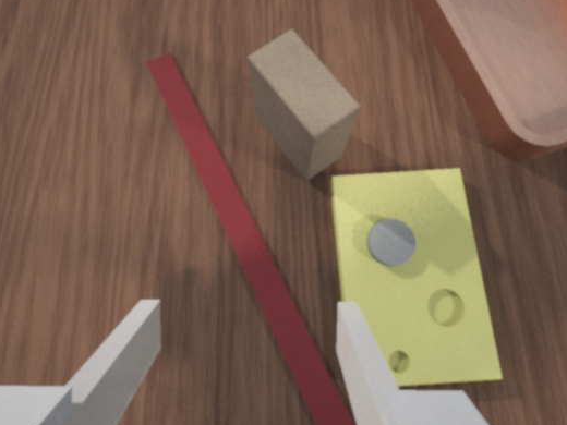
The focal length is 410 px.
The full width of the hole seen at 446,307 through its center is 0.018m.
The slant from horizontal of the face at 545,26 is 0°.
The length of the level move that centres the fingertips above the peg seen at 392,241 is 0.077m.
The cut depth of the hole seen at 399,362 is 0.004m.
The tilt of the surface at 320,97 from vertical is 90°.
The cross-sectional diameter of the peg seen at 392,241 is 0.023m.
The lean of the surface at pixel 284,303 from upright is 90°.
